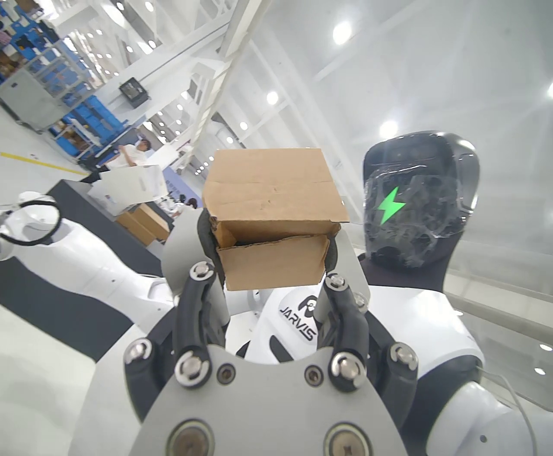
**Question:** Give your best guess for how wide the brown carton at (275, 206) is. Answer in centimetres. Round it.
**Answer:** 7 cm, roughly.

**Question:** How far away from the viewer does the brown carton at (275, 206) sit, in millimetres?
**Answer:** Depth: 113 mm.

